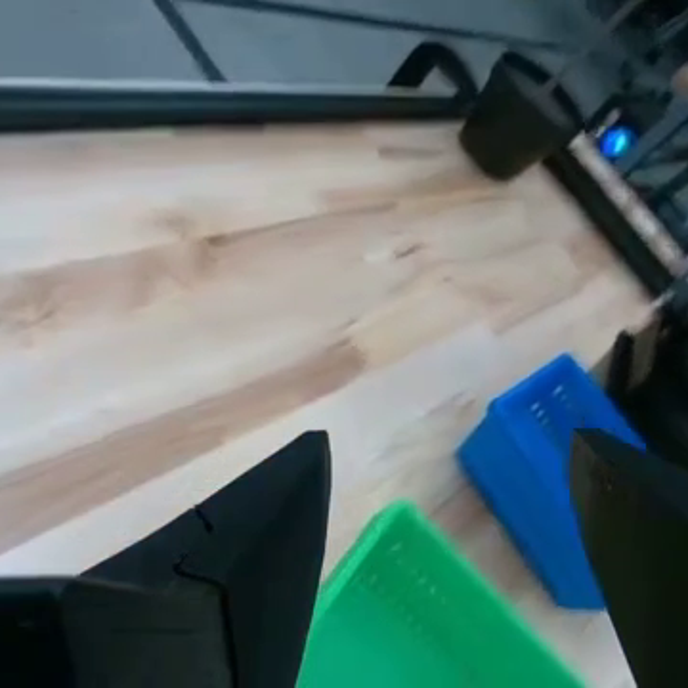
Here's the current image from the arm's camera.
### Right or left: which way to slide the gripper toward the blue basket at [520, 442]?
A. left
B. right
B. right

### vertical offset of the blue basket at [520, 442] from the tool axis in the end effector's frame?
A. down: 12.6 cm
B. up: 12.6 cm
A. down: 12.6 cm

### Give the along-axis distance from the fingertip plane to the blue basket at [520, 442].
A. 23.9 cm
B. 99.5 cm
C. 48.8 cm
A. 23.9 cm

